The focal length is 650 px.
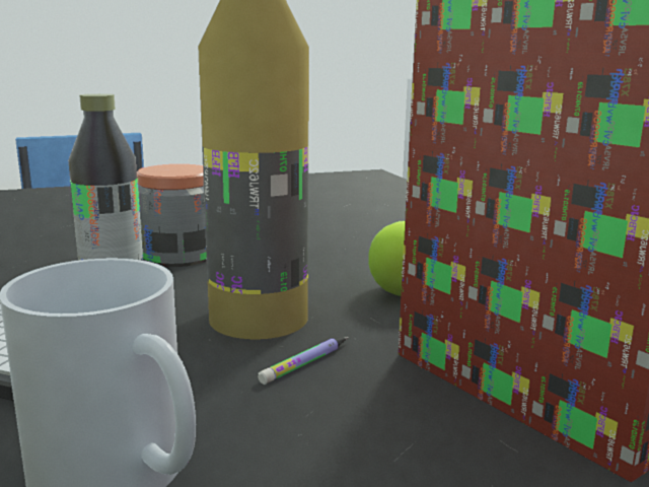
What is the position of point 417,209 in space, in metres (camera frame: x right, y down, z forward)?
(0.067, -0.025, 0.469)

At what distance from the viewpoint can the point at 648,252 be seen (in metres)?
0.337

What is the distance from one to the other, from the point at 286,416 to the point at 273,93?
233 mm

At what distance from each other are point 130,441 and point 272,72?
0.915 feet

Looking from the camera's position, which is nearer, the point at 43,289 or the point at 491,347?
the point at 43,289

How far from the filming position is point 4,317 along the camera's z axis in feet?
1.040

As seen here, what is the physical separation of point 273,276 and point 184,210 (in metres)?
0.206

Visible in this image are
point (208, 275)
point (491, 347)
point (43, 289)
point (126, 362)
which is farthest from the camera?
point (208, 275)

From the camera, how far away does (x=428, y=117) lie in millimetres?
446

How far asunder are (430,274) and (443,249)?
0.081 feet

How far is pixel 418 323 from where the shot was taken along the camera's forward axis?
1.601ft

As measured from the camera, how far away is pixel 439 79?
0.432 m

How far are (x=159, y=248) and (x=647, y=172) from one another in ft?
1.653

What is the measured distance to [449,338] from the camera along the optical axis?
46.4 centimetres

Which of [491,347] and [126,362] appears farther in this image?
[491,347]

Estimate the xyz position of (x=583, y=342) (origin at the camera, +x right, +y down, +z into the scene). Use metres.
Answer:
(0.149, 0.057, 0.376)

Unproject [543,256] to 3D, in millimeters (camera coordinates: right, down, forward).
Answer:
(130, 8, 389)

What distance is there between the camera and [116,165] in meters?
0.572

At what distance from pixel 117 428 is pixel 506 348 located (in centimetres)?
24.5

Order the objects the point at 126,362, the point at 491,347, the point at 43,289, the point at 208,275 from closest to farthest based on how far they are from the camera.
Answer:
1. the point at 126,362
2. the point at 43,289
3. the point at 491,347
4. the point at 208,275

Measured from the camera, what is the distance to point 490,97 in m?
0.401

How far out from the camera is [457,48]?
16.35 inches

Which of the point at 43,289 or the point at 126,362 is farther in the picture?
the point at 43,289
